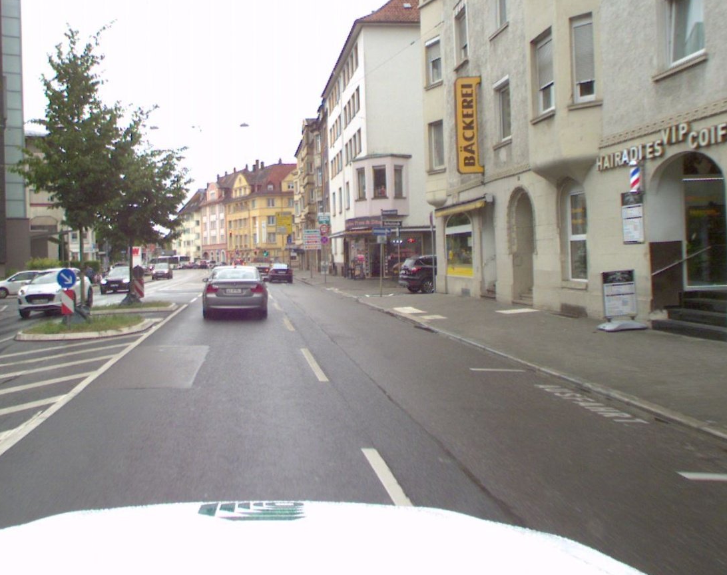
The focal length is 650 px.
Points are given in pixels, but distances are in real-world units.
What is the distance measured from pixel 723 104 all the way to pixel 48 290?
18.0m

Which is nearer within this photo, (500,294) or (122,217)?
(122,217)

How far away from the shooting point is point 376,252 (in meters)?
49.0

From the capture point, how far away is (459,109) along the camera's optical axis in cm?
2096

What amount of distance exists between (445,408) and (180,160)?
1483 centimetres

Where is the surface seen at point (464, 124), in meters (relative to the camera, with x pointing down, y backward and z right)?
(-5.06, -21.00, 2.93)

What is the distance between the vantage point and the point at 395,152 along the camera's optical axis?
40.7 m

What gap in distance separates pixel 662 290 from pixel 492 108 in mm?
9002

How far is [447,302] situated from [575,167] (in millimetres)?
6927

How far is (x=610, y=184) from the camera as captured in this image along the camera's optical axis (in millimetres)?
14412

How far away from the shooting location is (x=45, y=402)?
22.3ft

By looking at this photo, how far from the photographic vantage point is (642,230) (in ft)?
44.1

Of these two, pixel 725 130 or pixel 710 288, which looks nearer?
pixel 725 130

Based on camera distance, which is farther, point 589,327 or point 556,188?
point 556,188

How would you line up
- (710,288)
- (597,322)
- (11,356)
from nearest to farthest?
(11,356) < (710,288) < (597,322)

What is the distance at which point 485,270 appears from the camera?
22.0 metres

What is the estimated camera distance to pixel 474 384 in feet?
27.4

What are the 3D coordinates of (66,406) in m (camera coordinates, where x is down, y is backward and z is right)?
(1.26, -6.45, -3.18)

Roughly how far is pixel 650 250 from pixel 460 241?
13.1 meters

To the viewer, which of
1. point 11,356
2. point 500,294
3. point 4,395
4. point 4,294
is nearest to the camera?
point 4,395

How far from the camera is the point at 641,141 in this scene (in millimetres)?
13332

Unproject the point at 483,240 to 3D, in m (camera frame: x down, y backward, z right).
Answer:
(-1.55, -21.94, 3.61)

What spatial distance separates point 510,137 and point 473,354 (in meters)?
9.81
